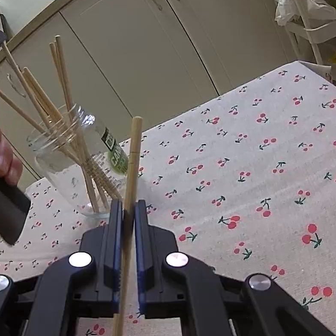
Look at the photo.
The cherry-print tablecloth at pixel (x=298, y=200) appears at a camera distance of 182 mm.
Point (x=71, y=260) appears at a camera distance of 75 mm.
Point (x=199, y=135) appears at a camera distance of 318 mm.
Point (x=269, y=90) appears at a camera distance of 301 mm.
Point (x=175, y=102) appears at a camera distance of 1047 mm.
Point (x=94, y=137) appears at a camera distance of 244 mm.
